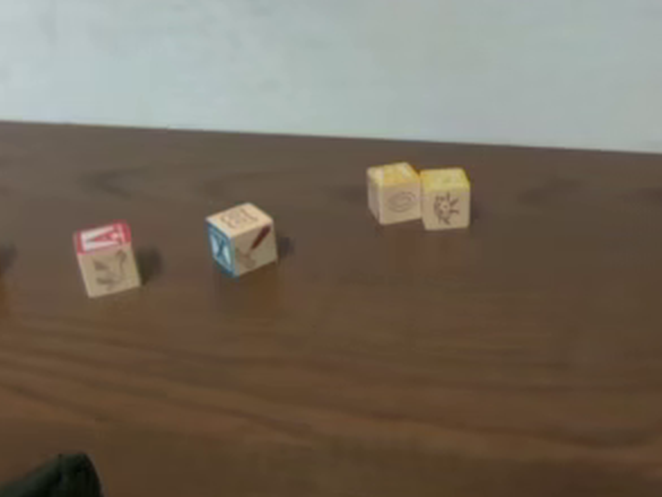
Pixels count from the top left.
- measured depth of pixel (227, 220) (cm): 44
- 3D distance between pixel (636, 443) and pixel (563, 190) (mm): 243
